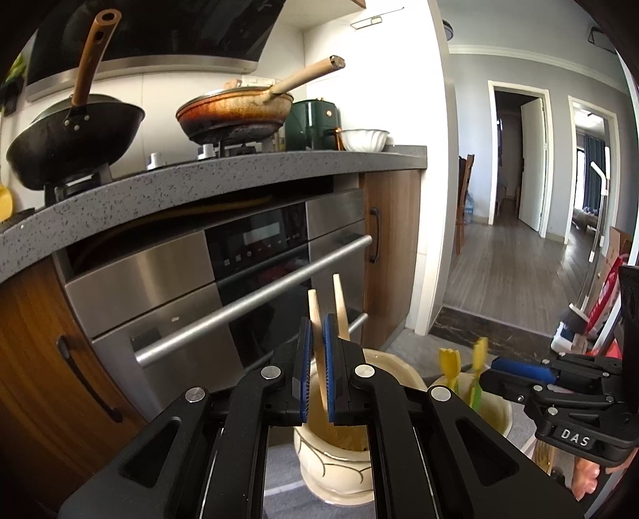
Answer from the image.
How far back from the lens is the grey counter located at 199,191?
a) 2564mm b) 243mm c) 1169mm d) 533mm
b)
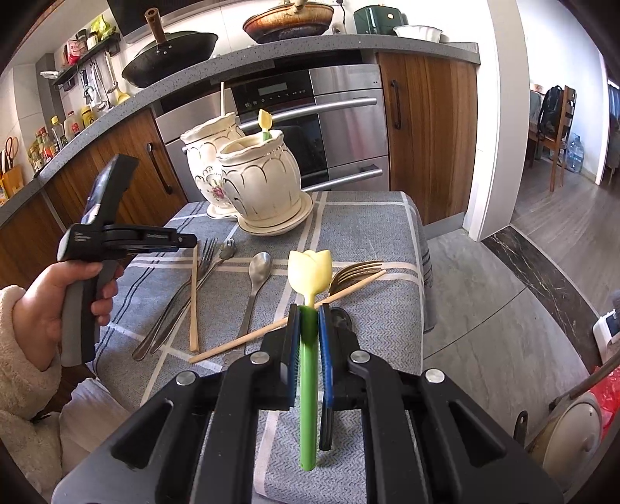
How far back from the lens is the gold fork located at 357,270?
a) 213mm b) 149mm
a)
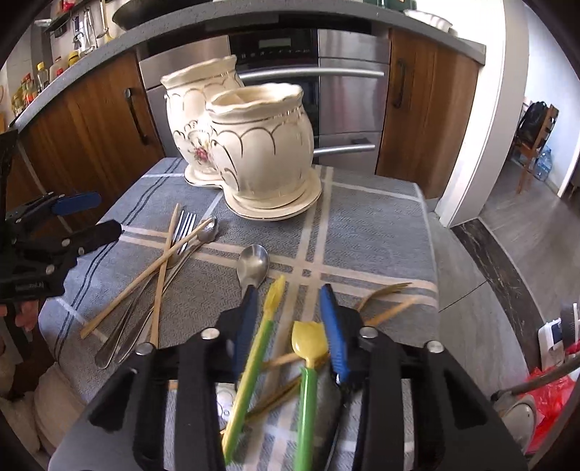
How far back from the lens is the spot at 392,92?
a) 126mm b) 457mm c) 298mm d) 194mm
b)
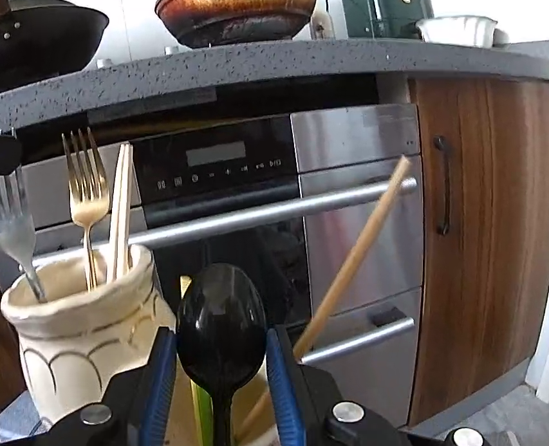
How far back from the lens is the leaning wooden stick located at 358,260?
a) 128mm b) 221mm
a)
